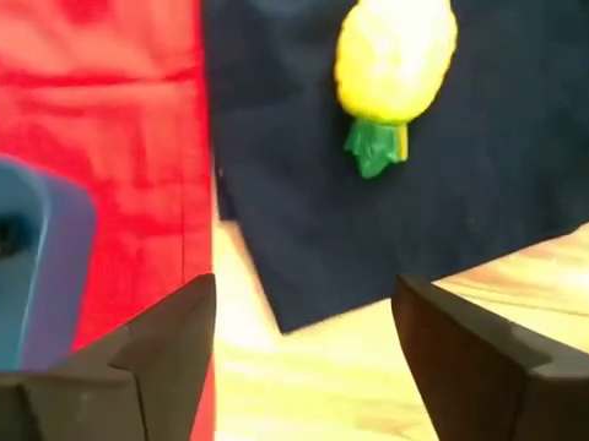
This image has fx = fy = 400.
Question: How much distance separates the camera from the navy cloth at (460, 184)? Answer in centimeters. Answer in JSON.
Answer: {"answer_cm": 20.9}

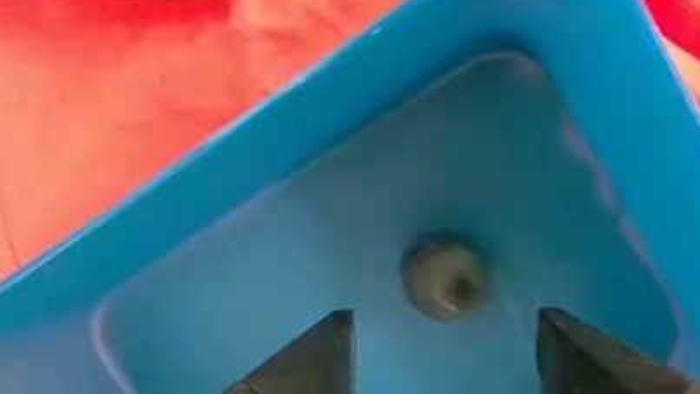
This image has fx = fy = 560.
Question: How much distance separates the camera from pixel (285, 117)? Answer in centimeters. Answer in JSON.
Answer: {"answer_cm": 11.4}

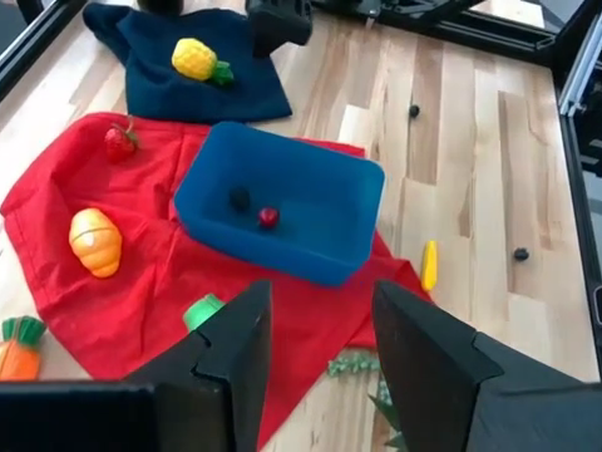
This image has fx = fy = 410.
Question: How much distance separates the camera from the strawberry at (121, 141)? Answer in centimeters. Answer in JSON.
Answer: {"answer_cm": 44.9}

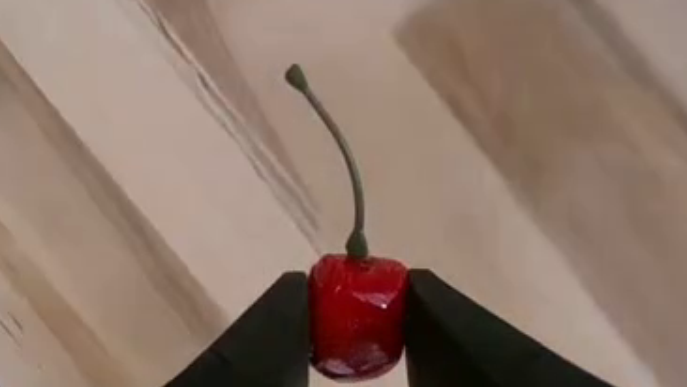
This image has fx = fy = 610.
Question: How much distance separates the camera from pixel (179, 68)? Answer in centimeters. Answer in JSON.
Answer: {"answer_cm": 15.8}

